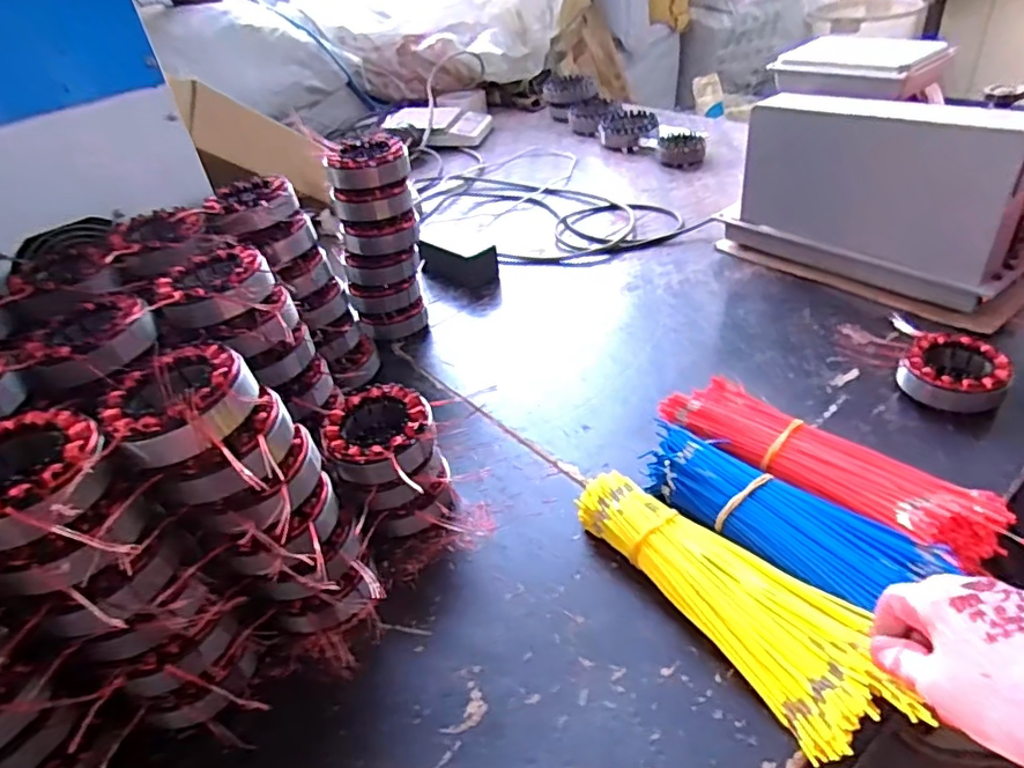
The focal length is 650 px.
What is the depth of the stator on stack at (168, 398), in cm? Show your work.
Endpoints: (113, 437), (245, 360)
Real size ≈ 9.6 cm
Size in pixels = √((245 - 113)² + (437 - 360)²) = 153 px
Distance from the camera = focal length × real size / size in pixels = 650 × 9.6 / 153 = 40.8 cm
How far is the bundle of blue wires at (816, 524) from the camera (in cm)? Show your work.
Endpoints: (658, 431), (962, 573)
Real size ≈ 26.4 cm
Size in pixels = √((962 - 658)² + (573 - 431)²) = 336 px
Distance from the camera = focal length × real size / size in pixels = 650 × 26.4 / 336 = 51.1 cm
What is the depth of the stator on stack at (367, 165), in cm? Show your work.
Endpoints: (326, 172), (408, 153)
Real size ≈ 9.4 cm
Size in pixels = √((408 - 326)² + (172 - 153)²) = 84 px
Distance from the camera = focal length × real size / size in pixels = 650 × 9.4 / 84 = 72.7 cm
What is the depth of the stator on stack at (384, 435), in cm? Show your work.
Endpoints: (320, 435), (436, 435)
Real size ≈ 9.5 cm
Size in pixels = 436 - 320 = 116 px
Distance from the camera = focal length × real size / size in pixels = 650 × 9.5 / 116 = 53.2 cm
